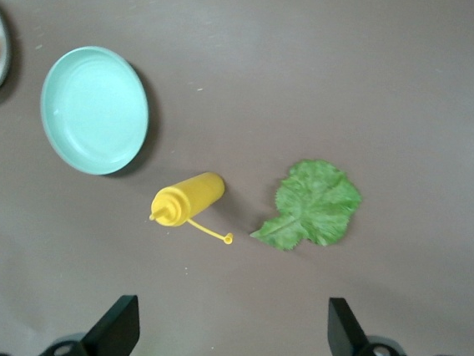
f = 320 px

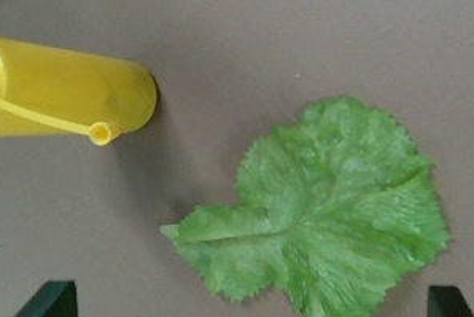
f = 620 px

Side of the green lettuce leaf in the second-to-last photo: right.
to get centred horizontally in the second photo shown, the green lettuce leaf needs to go left.
